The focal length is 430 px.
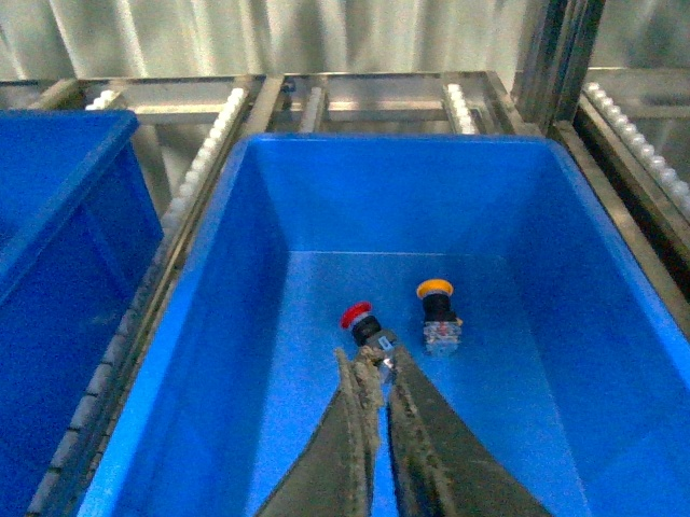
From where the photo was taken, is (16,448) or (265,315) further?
(265,315)

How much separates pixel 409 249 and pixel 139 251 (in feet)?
1.142

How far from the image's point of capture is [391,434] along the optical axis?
0.091 m

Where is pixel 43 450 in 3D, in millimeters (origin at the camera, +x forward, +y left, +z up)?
(382, 271, -168)

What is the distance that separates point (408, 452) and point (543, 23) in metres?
0.901

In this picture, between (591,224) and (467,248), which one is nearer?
(591,224)

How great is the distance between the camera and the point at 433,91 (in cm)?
92.3

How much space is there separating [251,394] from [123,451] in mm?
200

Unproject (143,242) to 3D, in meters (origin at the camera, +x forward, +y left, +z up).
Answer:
(0.555, 0.262, 0.027)

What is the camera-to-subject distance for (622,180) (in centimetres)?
72.2

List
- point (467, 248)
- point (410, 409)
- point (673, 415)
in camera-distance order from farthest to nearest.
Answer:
point (467, 248) → point (673, 415) → point (410, 409)

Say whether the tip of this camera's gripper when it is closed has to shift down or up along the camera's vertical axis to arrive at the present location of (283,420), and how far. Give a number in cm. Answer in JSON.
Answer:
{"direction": "down", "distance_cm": 12.9}

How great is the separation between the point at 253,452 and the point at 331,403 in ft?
1.157

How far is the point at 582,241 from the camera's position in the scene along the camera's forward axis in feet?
1.277

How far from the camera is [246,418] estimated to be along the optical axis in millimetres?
404

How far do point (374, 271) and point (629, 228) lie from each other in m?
0.391

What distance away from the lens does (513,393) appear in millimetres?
424

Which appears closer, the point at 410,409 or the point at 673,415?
the point at 410,409

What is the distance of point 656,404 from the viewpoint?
0.283 metres

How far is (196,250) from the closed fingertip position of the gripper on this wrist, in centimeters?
28.2

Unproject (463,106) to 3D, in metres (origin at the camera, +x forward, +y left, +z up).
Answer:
(0.877, -0.241, 0.324)

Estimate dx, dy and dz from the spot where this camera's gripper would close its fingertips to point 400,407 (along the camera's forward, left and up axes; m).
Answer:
(-0.019, -0.003, -0.005)

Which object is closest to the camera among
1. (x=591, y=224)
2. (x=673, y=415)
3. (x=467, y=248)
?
(x=673, y=415)

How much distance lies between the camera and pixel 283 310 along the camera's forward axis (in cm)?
51.9

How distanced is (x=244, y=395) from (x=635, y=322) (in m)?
0.336

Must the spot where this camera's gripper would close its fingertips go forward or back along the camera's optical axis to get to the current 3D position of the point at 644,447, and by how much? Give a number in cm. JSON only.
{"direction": "forward", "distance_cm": 19.3}

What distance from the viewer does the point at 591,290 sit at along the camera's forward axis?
0.369 metres
